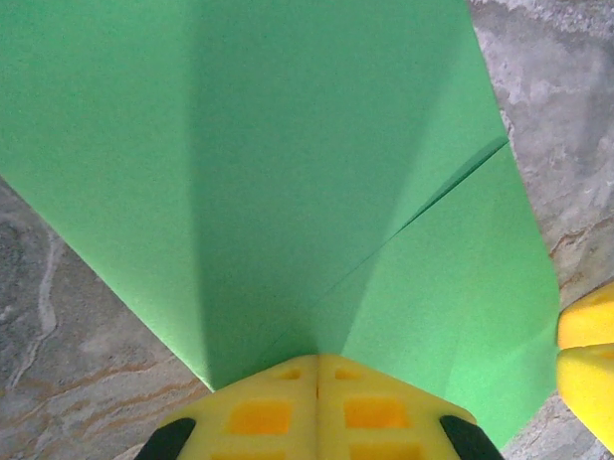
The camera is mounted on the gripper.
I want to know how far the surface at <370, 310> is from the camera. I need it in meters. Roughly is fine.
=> 0.10m
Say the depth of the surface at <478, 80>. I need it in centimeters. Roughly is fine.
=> 10cm
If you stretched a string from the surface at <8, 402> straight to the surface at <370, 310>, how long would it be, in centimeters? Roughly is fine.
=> 7cm
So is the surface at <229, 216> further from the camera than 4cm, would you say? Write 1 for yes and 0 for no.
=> 1
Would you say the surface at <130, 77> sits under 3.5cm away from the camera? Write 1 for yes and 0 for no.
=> 0
